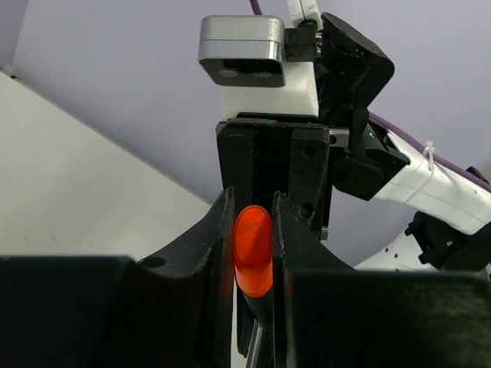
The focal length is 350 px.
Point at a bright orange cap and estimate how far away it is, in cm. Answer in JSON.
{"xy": [252, 229], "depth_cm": 12.9}
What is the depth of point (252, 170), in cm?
19.5
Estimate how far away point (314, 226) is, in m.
0.221
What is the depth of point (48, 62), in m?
0.751
